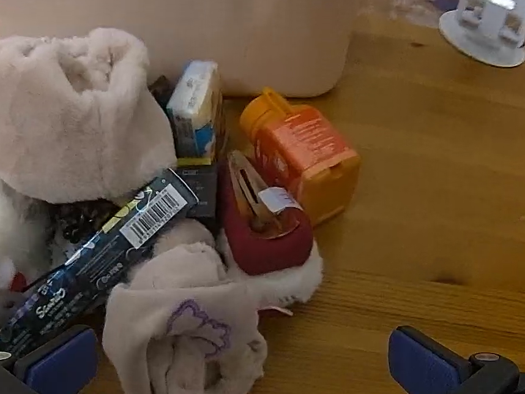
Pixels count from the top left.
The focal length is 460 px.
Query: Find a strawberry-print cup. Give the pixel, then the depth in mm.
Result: Not in frame
Query: Camera distance of the dark printed long box at (94, 266), in mm? Leave out the unit.
Result: 221
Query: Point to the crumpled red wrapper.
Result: Can't see any crumpled red wrapper
